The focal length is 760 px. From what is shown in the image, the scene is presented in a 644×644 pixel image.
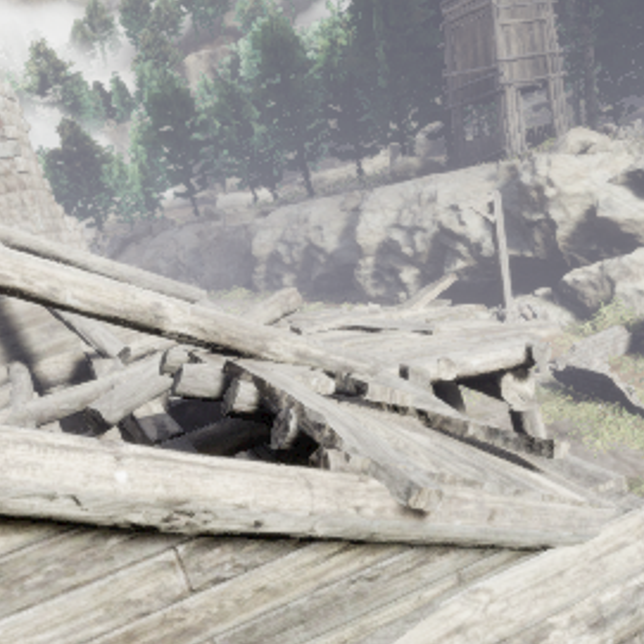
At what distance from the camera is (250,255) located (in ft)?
149

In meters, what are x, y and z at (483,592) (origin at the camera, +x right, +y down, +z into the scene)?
(0.98, 1.65, 4.37)

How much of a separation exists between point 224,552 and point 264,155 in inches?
2643

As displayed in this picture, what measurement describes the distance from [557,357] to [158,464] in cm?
2076

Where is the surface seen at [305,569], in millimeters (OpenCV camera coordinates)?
(-90, 1347, 3948)

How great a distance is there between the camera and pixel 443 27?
36572mm

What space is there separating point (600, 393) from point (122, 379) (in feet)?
41.8

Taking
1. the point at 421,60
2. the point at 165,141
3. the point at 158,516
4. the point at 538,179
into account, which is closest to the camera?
the point at 158,516

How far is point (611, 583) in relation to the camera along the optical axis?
15.4ft

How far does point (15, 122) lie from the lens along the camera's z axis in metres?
23.6

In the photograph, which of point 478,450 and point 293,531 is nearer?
point 293,531

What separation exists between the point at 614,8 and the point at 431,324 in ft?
130

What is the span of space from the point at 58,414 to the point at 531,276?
2088 cm

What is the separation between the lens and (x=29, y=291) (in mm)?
7536

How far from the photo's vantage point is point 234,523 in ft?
11.8

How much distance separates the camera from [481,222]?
99.6 ft

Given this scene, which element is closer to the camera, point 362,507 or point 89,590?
point 89,590

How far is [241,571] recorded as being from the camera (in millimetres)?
3799

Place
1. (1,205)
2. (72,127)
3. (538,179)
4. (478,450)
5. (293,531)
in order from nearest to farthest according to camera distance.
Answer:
(293,531) → (478,450) → (1,205) → (538,179) → (72,127)

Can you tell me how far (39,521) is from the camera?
3.33m

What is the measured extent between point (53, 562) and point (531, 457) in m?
4.01

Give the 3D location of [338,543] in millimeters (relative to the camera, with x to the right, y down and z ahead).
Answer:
(92, 1214, 3995)
